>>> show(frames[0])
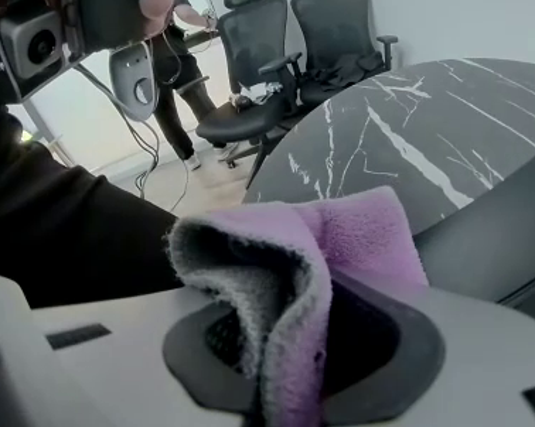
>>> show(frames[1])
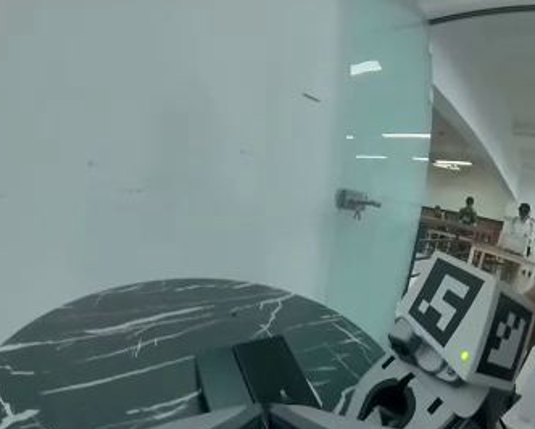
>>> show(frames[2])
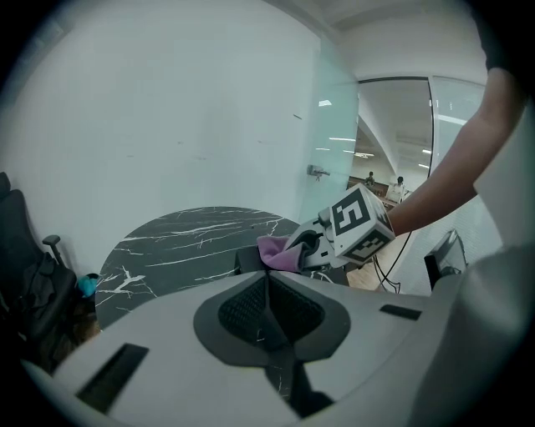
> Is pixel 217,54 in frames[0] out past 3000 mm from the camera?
no
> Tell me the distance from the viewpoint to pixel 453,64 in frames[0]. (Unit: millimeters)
266 mm
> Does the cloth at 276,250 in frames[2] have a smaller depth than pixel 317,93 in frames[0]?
yes
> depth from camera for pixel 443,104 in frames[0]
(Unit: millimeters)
213 mm
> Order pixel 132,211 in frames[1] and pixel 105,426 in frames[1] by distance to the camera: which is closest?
pixel 105,426 in frames[1]
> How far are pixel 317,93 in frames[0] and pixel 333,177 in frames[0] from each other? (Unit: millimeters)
970 mm
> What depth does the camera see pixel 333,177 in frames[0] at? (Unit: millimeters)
217 mm
